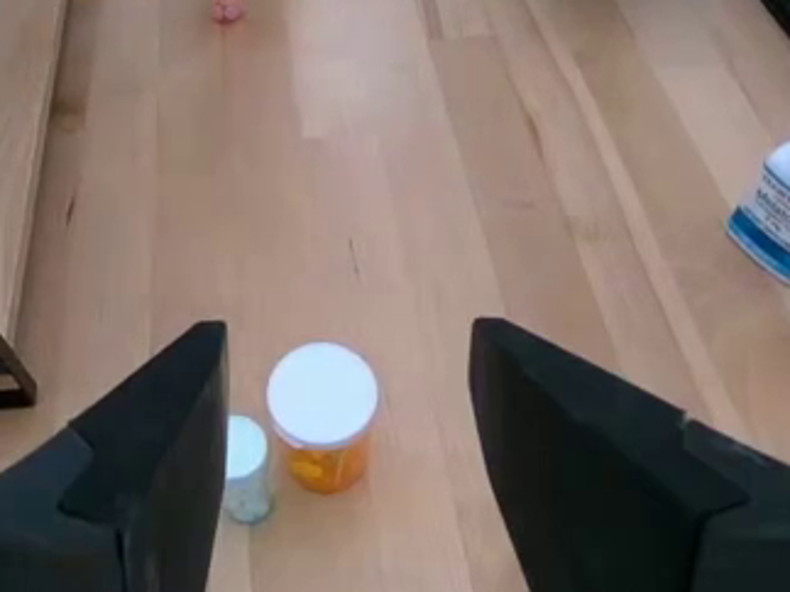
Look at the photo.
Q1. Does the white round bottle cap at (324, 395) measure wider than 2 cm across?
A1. Yes.

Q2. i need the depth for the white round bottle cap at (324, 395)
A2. 32.3 cm.

